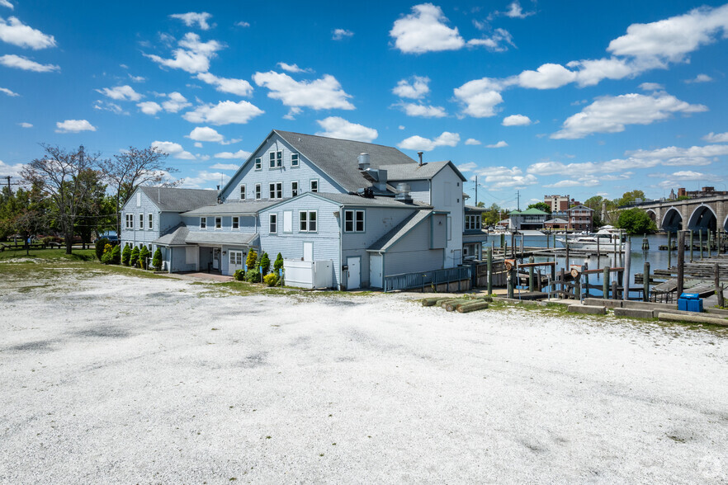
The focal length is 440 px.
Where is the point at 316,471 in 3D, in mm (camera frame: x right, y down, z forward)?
(-759, 3663, 7094)

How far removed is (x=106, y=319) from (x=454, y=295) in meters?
17.1

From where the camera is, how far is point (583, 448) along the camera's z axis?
784cm

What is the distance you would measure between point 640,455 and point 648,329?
1022 cm

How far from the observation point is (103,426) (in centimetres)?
867

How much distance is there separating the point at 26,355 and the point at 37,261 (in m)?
38.8

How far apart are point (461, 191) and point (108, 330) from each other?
94.5 feet

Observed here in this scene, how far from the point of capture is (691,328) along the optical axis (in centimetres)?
1598

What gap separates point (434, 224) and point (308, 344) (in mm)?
20105

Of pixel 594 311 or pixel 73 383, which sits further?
pixel 594 311

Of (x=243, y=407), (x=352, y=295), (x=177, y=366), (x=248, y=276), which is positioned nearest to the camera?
(x=243, y=407)

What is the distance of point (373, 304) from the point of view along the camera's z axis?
22.5m

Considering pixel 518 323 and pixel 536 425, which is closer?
pixel 536 425

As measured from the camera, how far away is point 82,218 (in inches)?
2404

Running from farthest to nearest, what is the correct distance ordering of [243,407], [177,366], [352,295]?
[352,295]
[177,366]
[243,407]

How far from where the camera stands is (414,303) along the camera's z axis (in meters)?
22.5

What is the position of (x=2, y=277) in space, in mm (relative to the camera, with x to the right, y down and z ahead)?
(-26762, 2600, 32875)

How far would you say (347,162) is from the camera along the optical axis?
3878cm

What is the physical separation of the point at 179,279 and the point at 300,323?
64.8ft

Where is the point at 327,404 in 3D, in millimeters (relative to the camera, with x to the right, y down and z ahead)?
(-795, 3511, 9602)

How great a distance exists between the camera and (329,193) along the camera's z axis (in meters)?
33.1

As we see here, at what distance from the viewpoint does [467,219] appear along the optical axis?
1624 inches
